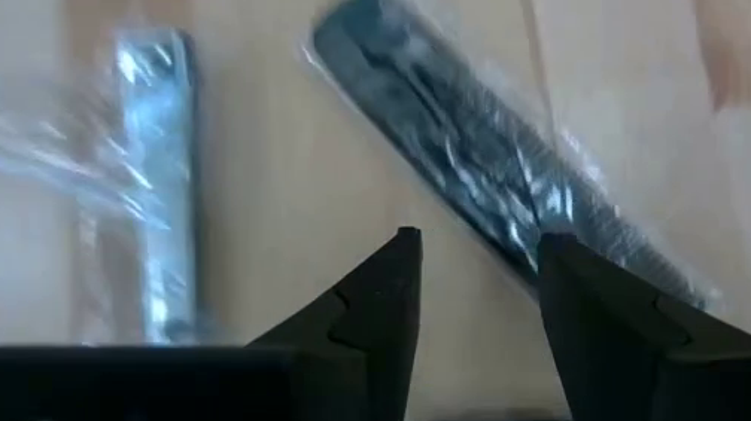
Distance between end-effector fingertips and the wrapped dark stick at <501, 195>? 2.0 cm
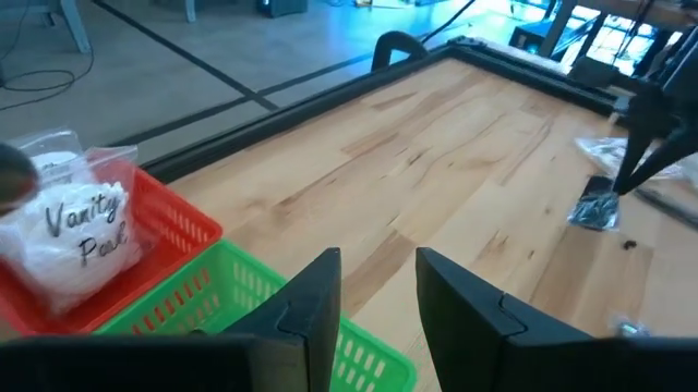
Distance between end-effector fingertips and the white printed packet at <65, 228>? 22.1 cm
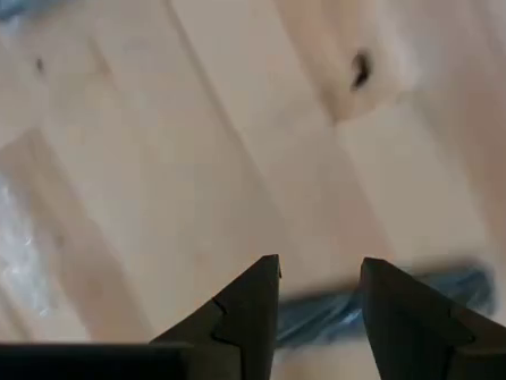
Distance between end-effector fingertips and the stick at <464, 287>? 10.5 cm
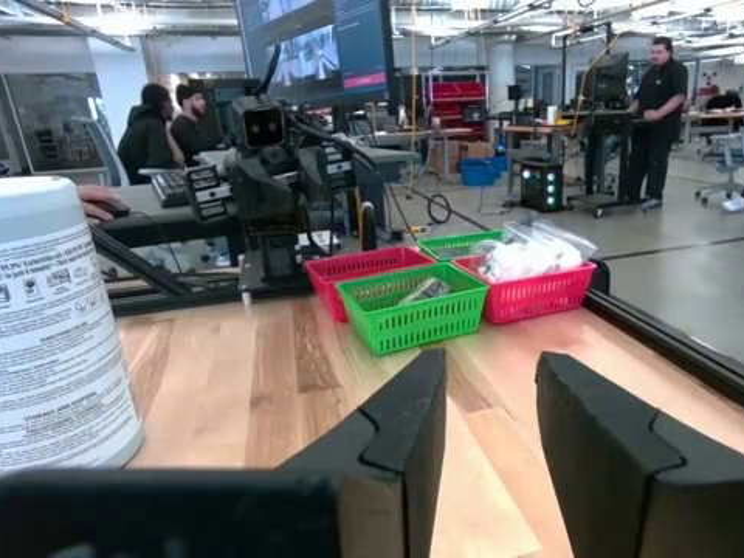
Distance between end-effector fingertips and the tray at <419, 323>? 43.7 cm
